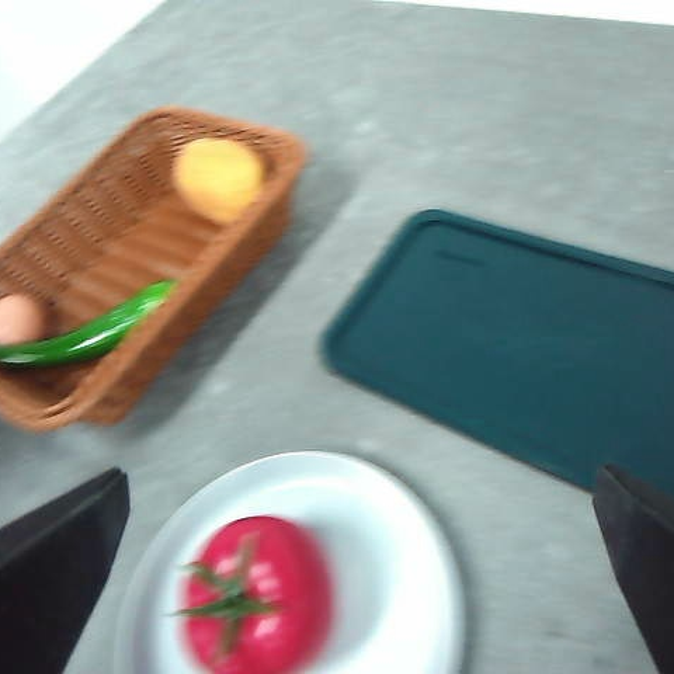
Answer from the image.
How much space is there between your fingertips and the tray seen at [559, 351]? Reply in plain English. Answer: Estimated at 30.7 centimetres.
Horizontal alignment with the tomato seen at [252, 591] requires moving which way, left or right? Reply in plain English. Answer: Left, judging by the image.
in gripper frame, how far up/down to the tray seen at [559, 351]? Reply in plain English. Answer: It's 8.3 centimetres down in the gripper's frame.
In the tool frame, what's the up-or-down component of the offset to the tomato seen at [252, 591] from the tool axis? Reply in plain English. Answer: Moving 15.1 centimetres down aligns it.
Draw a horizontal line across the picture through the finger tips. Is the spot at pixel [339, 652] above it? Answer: No.
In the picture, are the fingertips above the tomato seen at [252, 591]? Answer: Yes.
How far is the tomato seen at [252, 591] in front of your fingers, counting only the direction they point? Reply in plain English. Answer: The tomato seen at [252, 591] is 13.3 centimetres ahead.
